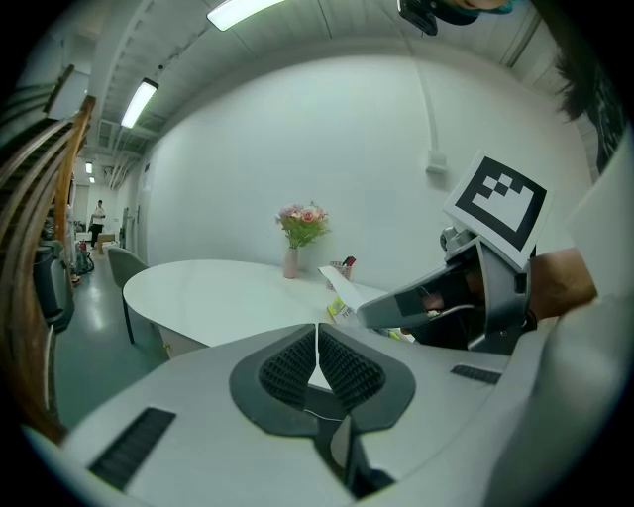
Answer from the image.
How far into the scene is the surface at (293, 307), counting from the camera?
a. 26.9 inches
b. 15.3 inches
b
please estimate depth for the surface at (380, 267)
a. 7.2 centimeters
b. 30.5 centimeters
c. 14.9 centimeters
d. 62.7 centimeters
d
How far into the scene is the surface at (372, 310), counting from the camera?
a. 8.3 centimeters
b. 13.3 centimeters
b
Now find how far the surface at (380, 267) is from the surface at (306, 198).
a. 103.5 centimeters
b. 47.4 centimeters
b
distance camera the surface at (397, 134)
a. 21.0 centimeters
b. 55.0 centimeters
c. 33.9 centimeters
b
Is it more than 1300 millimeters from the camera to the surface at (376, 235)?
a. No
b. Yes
a
